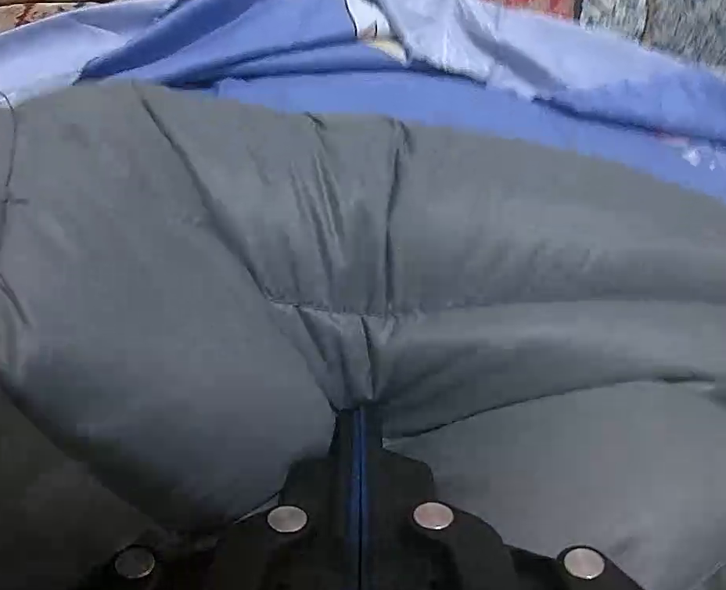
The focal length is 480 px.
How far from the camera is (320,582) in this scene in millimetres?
64

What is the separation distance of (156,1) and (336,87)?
185mm

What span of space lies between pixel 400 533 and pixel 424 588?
1.3cm

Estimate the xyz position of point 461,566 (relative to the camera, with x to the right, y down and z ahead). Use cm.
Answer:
(1.5, 4.0, 6.2)

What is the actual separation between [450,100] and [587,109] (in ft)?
0.44

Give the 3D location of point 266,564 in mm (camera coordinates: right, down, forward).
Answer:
(-14, 40, 63)

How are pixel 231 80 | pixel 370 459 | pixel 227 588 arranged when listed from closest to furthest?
pixel 227 588 < pixel 370 459 < pixel 231 80

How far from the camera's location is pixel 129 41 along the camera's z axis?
1.010ft

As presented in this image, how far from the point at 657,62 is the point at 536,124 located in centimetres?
20.2

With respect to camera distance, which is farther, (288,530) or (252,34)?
(252,34)

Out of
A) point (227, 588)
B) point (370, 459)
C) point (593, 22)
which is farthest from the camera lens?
point (593, 22)

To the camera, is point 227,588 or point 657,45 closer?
point 227,588

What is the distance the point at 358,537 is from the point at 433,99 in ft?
1.07

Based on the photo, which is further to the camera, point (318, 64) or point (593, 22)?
point (593, 22)

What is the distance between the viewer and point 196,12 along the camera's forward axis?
31.8cm

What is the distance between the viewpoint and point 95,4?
0.35 meters

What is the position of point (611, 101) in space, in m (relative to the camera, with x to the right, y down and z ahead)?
(0.226, -0.176, 0.372)

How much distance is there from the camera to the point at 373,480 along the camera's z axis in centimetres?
8.9

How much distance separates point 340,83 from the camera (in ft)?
1.07

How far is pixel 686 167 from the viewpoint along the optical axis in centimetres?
35.7

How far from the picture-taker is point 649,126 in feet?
1.24

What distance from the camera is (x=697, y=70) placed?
1.304 ft

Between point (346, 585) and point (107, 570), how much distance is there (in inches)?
1.49
